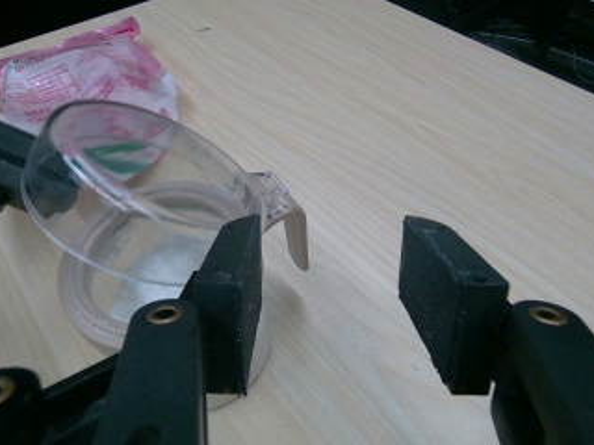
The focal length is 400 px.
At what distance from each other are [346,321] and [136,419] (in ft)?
0.672

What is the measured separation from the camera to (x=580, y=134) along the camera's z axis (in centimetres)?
35.4

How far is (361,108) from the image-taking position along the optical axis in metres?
0.373

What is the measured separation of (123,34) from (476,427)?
454mm

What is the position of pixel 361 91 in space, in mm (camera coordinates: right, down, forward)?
(62, -127, 389)

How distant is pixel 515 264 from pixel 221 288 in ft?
0.839

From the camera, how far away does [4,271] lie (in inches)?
10.37

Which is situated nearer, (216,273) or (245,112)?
(216,273)

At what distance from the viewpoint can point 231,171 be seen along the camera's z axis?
169 millimetres

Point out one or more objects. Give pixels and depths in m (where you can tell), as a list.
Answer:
- tub [104, 286]: 0.161 m
- packet [80, 76]: 0.342 m
- lid [129, 177]

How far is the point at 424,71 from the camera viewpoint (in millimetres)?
413

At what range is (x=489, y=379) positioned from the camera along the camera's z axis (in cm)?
7.6

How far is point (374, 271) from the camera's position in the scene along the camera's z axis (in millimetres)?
265

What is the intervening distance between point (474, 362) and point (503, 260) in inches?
8.80

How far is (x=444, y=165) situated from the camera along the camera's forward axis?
1.072 ft

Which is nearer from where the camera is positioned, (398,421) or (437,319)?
(437,319)

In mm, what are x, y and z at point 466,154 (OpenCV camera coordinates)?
(142, -57, 335)

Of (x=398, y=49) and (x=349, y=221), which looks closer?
(x=349, y=221)
